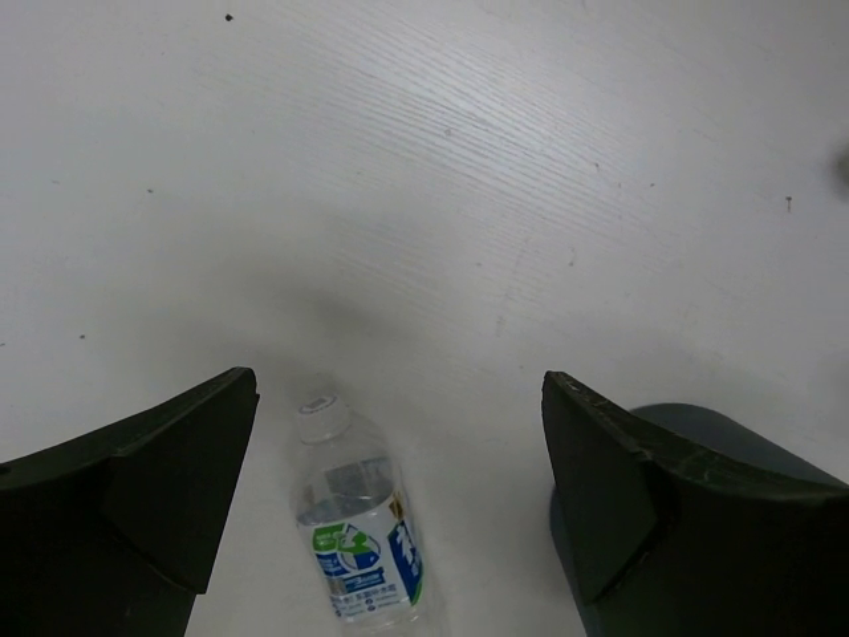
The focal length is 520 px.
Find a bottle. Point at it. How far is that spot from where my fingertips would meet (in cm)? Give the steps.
Where the fingertips would meet: pixel (395, 382), depth ≈ 14.9 cm
Bottle: pixel (349, 500), depth ≈ 29.4 cm
Ahead = object depth − fingertip depth = 29.4 − 14.9 = 14.5 cm
Right of the fingertips ≈ -3.1 cm
Down from the fingertips ≈ 8.4 cm
Straight-line distance = √(ahead² + right² + down²) = √(14.5² + (-3.1)² + 8.4²) = 17.0 cm
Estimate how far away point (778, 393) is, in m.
0.353
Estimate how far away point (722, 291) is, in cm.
33.3
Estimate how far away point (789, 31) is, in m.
0.297
